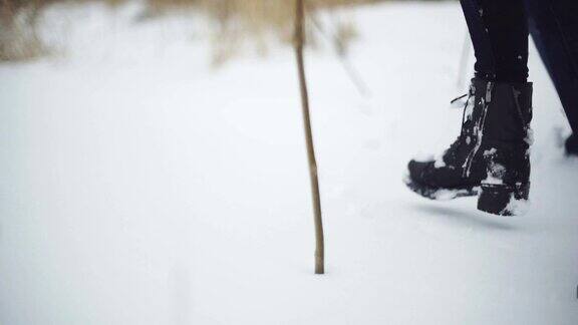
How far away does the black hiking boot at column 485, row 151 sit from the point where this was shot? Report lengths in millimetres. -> 859 millimetres
